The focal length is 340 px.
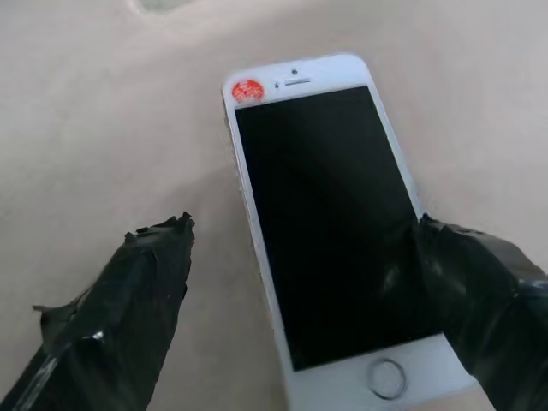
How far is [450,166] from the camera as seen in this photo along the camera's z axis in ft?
0.368

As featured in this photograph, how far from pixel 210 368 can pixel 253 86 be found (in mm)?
90

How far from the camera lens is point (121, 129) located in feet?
0.398

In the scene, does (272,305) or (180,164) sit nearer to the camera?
(272,305)

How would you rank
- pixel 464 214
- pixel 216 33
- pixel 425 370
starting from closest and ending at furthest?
pixel 425 370
pixel 464 214
pixel 216 33

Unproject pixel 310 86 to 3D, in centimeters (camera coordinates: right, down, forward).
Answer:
(1.4, -4.1, 11.7)

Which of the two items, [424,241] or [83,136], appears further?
[83,136]

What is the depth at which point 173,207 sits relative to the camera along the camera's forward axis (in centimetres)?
11.1

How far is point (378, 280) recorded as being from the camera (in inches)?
3.64

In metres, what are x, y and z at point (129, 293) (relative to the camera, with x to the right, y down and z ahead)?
(-0.025, 0.016, 0.061)

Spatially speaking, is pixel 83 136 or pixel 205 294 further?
pixel 83 136

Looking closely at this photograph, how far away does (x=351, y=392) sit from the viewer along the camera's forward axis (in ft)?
0.276

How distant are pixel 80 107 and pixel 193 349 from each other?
0.097 metres

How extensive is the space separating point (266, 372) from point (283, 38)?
4.69 inches

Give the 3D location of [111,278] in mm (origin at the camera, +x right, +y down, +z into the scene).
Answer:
(-30, 14, 63)

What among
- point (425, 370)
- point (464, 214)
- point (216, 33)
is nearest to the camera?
point (425, 370)

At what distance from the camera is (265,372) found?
0.302ft

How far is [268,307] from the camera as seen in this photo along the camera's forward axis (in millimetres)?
93

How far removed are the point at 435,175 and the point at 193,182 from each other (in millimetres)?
81

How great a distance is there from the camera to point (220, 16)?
13.6cm

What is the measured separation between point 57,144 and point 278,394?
0.112m

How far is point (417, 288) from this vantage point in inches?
3.53

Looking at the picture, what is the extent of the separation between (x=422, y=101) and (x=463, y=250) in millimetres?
68
